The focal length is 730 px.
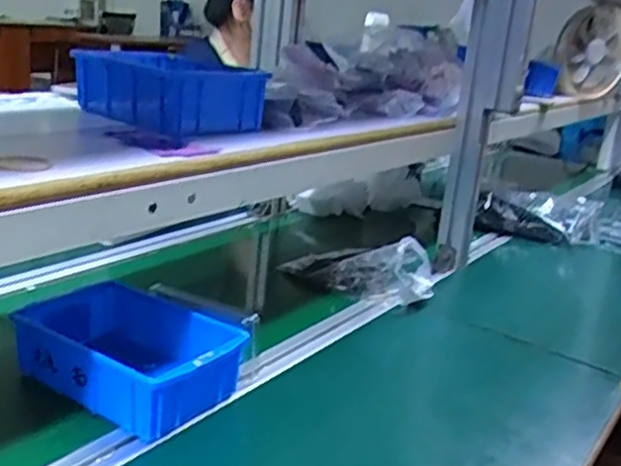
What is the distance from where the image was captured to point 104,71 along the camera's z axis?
77.7 cm

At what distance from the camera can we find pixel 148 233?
1.119 meters

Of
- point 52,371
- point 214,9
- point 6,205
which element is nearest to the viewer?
point 6,205

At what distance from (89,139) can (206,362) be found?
0.313 metres

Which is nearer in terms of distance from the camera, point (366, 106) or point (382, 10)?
point (366, 106)

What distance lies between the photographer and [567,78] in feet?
5.943

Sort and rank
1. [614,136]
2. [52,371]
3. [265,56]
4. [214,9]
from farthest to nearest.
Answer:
[614,136] → [214,9] → [265,56] → [52,371]

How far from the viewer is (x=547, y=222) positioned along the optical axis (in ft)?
4.345

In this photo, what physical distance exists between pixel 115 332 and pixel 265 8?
71.5 centimetres

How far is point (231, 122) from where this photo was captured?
775 mm

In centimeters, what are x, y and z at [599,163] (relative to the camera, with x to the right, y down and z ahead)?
(91.3, -21.8, 232.1)

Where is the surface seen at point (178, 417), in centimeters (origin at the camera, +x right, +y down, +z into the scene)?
(-11.6, 16.1, 63.1)

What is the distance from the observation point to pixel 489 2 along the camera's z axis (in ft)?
3.583

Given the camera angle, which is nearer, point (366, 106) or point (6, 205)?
point (6, 205)

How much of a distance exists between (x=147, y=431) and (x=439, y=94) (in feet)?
2.752

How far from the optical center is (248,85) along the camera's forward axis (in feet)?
2.507

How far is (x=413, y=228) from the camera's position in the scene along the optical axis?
131.2 centimetres

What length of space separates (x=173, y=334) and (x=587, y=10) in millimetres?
1413

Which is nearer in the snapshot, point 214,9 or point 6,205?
point 6,205

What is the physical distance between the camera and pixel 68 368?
0.664 meters

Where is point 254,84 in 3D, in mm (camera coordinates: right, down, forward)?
(-59, -157, 772)

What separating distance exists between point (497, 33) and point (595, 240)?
478 mm

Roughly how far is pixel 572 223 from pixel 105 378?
96.7 cm
